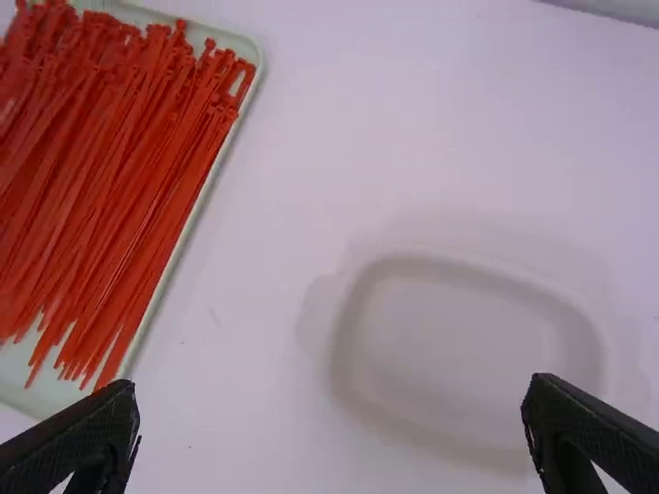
[request] In this picture, how far from the camera is the container at (463, 351), in metres? Number only.
[reply] 0.314
[request] please estimate depth for point (310, 426)
I need it in metres. Number only.
[reply] 0.312
[request] Tell me which of point (321, 101) and point (366, 439) is more distant from the lens.
[reply] point (321, 101)
[request] Tell me how far it is between point (117, 31) and the container at (463, 351). I need it in metres. Number only.
[reply] 0.440
[request] How much distance lies between point (310, 426) and point (74, 110), point to point, in metres? Number only.
[reply] 0.355
